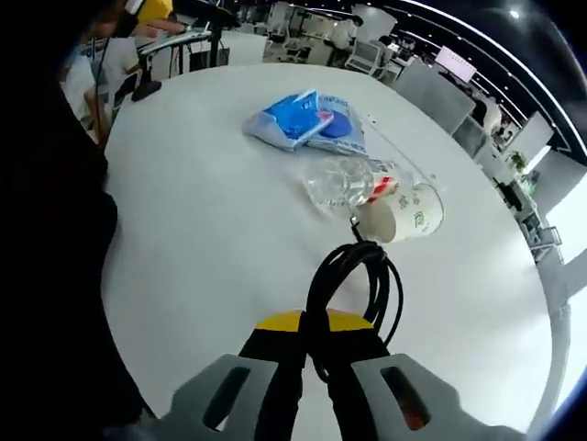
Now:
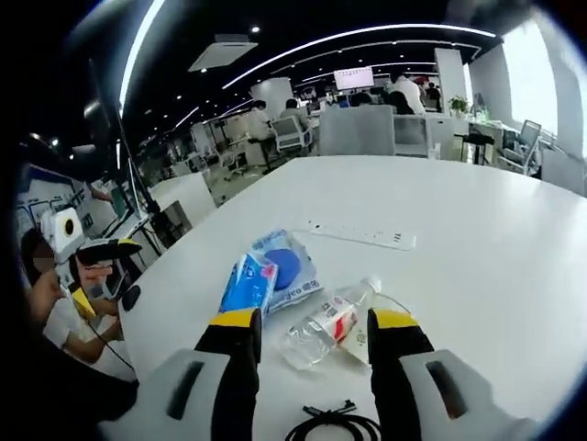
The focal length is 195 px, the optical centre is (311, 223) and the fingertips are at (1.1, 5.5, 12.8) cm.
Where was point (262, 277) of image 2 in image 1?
[316, 116]
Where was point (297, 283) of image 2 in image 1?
[344, 140]
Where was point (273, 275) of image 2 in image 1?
[327, 120]
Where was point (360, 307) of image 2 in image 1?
[403, 184]
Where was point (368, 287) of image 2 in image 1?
[411, 178]
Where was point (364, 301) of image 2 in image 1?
[406, 184]
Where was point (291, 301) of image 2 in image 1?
[336, 146]
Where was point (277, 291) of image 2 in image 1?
[321, 135]
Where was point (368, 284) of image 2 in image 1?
[411, 177]
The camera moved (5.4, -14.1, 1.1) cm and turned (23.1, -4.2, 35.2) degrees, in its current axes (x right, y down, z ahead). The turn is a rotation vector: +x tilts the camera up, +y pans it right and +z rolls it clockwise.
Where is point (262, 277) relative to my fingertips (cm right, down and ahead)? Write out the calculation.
Match in image 1: (316, 116)
Lens distortion: too large to triangulate
Estimated depth ≈ 34.8 cm
Right of the camera ≈ -9.1 cm
Down from the camera ≈ 10.0 cm
Offset = (right, down, depth) - fingertips = (-9.1, 10.0, 34.8) - (1.1, 5.5, 12.8) = (-10.2, 4.5, 22.0) cm
Between the fingers? no
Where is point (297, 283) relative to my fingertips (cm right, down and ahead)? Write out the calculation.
Match in image 1: (344, 140)
Lens distortion: too large to triangulate
Estimated depth ≈ 34.3 cm
Right of the camera ≈ -2.5 cm
Down from the camera ≈ 10.9 cm
Offset = (right, down, depth) - fingertips = (-2.5, 10.9, 34.3) - (1.1, 5.5, 12.8) = (-3.6, 5.4, 21.5) cm
Between the fingers? no
